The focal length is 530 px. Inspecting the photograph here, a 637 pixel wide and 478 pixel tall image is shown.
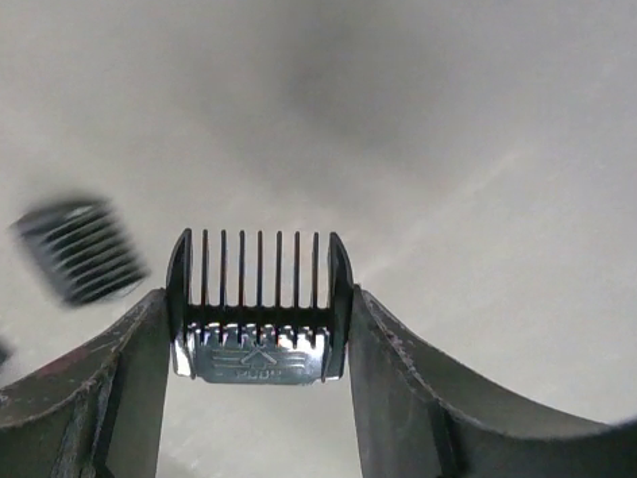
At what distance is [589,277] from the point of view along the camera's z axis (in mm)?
189

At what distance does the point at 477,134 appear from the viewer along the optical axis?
6.76 inches

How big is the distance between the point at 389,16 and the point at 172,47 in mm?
75

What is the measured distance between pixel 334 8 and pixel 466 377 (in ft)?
0.389

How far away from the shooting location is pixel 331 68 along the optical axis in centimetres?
17.0

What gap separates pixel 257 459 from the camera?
0.960 feet

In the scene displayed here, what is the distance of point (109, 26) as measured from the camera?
0.179 metres

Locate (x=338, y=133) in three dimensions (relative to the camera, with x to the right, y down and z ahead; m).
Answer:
(0.006, -0.036, 0.182)

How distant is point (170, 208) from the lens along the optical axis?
0.707 feet

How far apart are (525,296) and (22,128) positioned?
0.693ft

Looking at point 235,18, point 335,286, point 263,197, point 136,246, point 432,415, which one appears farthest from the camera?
point 136,246

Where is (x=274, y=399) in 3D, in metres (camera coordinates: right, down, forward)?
(-0.022, 0.079, 0.263)

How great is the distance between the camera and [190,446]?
11.81 inches

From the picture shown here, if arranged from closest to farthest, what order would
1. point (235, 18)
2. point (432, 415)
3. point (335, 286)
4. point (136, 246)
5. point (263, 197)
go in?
point (432, 415) → point (335, 286) → point (235, 18) → point (263, 197) → point (136, 246)

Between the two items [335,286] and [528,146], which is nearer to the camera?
[335,286]

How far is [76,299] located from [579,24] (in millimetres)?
224

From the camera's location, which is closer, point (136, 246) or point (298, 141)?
point (298, 141)

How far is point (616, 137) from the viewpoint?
0.534ft

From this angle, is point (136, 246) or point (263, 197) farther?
point (136, 246)

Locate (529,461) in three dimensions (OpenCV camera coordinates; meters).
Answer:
(0.016, 0.017, 0.041)

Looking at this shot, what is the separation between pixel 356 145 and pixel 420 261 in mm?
51

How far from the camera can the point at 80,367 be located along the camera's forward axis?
8.7cm

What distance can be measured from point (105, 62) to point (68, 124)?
0.115ft
